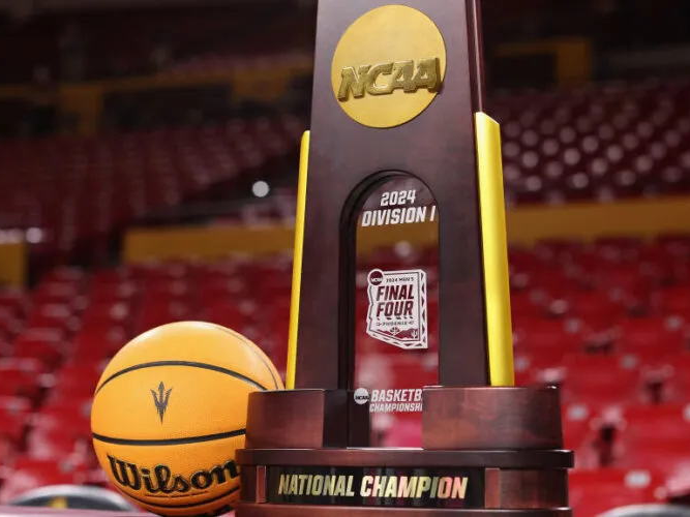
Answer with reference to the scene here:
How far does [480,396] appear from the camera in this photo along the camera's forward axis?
1.20 metres

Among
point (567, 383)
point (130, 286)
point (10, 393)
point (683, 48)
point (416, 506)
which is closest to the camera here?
point (416, 506)

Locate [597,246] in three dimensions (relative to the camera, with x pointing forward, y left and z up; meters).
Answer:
(6.68, -1.57, 0.07)

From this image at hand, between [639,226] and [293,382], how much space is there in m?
6.31

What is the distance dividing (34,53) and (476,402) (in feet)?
48.5

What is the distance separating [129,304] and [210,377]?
5.40 m

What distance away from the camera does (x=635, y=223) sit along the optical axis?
7328mm

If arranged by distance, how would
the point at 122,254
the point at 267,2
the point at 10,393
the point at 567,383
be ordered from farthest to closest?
1. the point at 267,2
2. the point at 122,254
3. the point at 10,393
4. the point at 567,383

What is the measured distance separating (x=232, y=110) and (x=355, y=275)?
472 inches

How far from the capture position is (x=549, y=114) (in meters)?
10.0

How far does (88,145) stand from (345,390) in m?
11.2

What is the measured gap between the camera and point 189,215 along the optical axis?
860 cm

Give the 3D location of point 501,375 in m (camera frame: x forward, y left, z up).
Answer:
(1.23, -0.18, -0.13)

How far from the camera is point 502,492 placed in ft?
3.82

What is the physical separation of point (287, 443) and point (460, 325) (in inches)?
10.2

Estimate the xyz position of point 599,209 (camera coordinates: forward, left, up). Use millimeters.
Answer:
(7435, -1757, 339)

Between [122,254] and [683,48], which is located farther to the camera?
[683,48]

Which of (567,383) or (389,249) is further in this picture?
(567,383)

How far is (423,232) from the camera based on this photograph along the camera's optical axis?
4.32ft

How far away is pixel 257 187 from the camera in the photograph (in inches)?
373

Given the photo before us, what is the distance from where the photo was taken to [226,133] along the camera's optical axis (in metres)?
11.8

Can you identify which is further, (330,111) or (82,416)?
(82,416)

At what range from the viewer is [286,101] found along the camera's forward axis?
12.8 m
